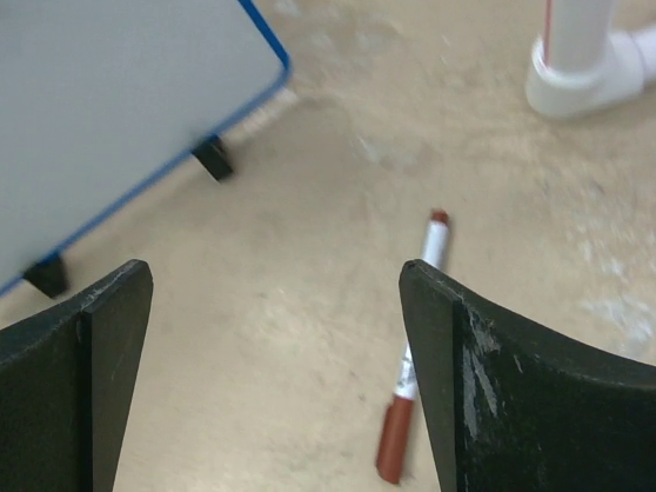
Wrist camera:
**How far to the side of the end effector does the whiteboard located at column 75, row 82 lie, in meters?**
left 0.111 m

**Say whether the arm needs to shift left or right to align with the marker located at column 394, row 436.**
right

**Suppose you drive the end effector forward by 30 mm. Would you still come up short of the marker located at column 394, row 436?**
no

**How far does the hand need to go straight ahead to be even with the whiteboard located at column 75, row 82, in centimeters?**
around 16.5 cm

